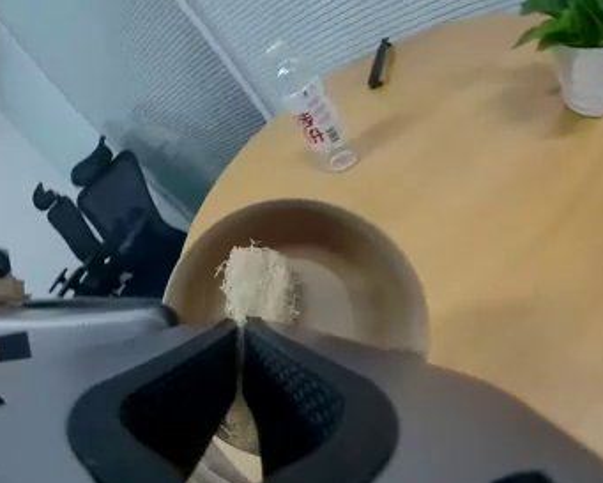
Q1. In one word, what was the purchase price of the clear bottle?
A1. Indeterminable

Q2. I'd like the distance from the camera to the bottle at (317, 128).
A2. 15.0 inches.

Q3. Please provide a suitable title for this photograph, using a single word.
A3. Grasping

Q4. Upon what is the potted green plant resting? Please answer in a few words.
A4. On the table

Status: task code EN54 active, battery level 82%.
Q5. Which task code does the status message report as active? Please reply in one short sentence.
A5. The active task code is EN54.

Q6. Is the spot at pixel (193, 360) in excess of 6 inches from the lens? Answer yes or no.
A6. No.

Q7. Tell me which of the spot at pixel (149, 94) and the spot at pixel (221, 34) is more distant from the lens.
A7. The spot at pixel (149, 94).

